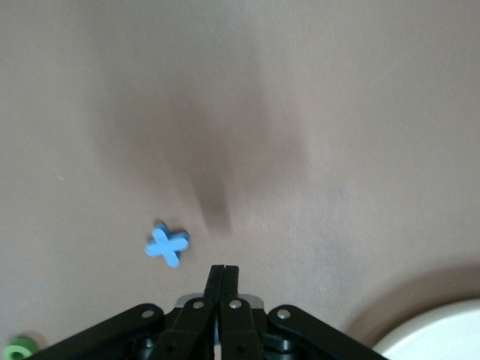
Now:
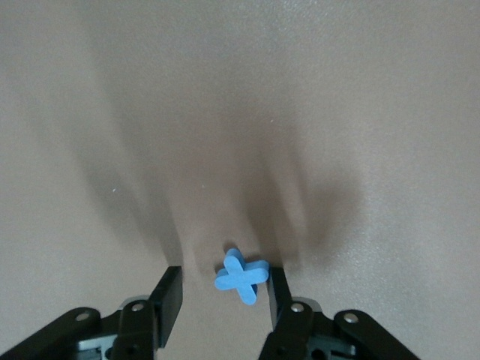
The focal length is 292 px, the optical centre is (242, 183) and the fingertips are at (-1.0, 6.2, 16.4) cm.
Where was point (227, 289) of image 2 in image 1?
[156, 255]
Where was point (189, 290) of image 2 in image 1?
[124, 256]
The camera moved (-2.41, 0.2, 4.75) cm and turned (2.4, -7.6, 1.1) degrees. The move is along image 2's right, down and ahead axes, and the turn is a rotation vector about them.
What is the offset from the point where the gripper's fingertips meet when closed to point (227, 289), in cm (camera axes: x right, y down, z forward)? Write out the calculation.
In image 1: (156, 255)
Lens distortion: small
Corrected for the turn = (156, 255) rotated by (-2.4, 7.6, -1.1) degrees = (197, 267)
Parallax in x = 197 - 227 = -30 px
Pixels from centre = 197 - 242 = -45 px
Depth = (focal length * move right - pixels from centre * move ahead) / parallax = (292 * (-2.41) - (-45) * 4.75) / (-30) = (-703.72 - (-213.75)) / (-30) = -489.97 / (-30) = 16.3 cm
Right of the camera = (x - centre x) * depth / focal length = (227 - 242) * 16.3 / 292 = -0.8 cm
Down from the camera = (y - centre y) * depth / focal length = (289 - 183) * 16.3 / 292 = 5.9 cm
From the fingertips = (right, down, depth) - fingertips = (-0.8, 5.9, 16.3) - (-1.0, 6.2, 16.4) = (0.2, -0.3, -0.1) cm
Between the fingers? yes
